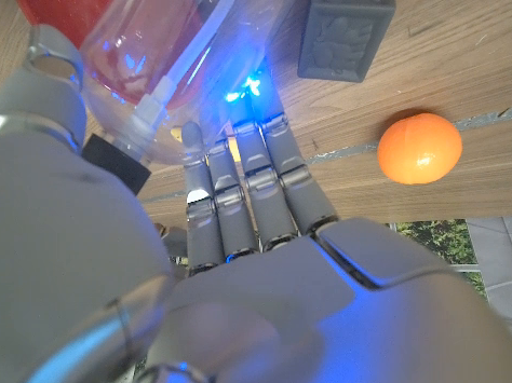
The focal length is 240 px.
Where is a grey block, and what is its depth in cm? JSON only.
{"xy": [345, 39], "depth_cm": 18.0}
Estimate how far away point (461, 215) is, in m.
0.443
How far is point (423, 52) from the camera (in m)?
0.227
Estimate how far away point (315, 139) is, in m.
0.354
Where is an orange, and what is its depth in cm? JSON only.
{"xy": [418, 148], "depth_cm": 25.5}
